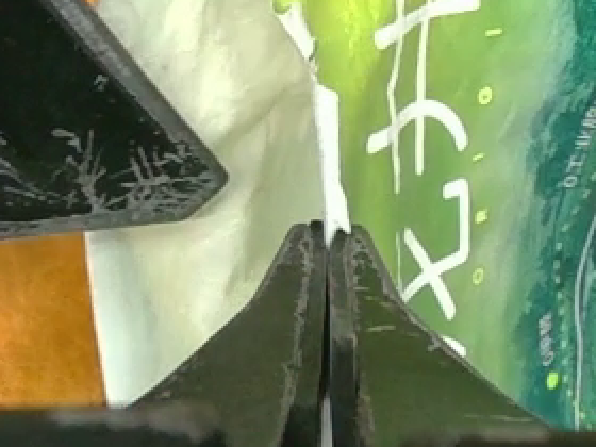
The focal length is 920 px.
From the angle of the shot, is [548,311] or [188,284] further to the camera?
[548,311]

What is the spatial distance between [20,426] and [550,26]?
0.590ft

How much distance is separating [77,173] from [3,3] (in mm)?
34

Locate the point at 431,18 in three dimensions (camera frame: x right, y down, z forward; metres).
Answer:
(0.025, -0.038, 0.165)

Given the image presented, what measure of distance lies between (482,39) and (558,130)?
4.1cm

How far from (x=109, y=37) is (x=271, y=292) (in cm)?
4.9

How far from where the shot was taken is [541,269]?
8.67 inches

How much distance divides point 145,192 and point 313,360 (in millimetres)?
73

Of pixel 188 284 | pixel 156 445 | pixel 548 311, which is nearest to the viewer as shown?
pixel 156 445

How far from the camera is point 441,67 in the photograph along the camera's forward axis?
0.171 meters

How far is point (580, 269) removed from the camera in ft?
0.773

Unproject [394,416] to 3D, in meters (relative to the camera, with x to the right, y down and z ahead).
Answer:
(0.008, 0.016, 0.078)

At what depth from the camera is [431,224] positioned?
0.179m

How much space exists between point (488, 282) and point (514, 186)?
2.2 centimetres

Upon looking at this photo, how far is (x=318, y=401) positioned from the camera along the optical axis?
0.089 meters

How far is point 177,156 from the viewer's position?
0.158 m

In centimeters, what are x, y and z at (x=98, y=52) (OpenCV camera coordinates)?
(-2.9, -2.5, 13.5)

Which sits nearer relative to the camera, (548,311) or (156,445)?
(156,445)

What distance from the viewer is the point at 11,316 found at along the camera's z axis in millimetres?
276

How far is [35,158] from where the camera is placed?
14.3 cm

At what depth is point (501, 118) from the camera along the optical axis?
7.51 inches

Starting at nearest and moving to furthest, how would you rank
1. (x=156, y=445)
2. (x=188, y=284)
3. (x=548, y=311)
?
(x=156, y=445) < (x=188, y=284) < (x=548, y=311)
